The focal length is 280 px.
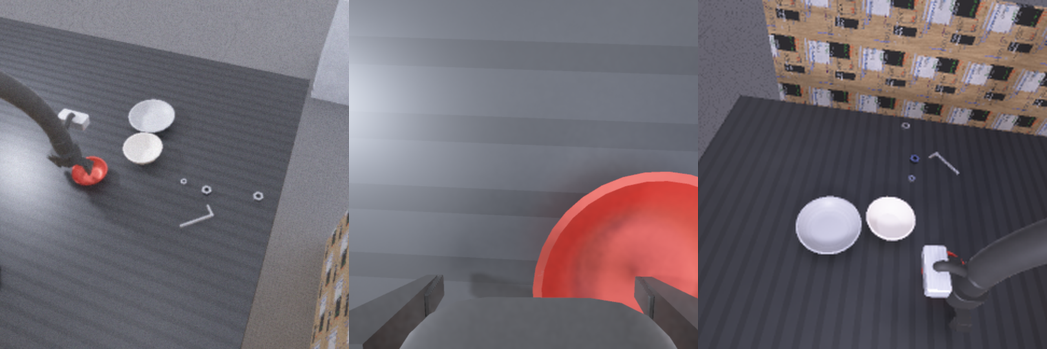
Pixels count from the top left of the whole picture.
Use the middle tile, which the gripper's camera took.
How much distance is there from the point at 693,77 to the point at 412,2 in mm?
113

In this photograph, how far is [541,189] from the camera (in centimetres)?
11.6

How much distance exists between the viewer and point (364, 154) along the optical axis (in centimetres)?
11.9

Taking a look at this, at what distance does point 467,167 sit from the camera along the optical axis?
11.7 cm

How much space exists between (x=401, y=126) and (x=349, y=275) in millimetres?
68

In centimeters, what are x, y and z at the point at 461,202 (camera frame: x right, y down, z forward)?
(-2.5, 1.1, 11.8)

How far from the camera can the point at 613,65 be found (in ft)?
0.359

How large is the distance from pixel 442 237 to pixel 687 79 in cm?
11.7

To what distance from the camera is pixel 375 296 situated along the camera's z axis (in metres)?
0.125

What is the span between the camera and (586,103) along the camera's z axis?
4.38 inches

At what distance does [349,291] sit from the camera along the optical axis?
0.125 m

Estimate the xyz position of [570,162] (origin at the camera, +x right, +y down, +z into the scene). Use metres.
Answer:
(0.019, -0.005, 0.114)

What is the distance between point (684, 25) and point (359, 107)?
0.132m

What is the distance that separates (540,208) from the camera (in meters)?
0.116
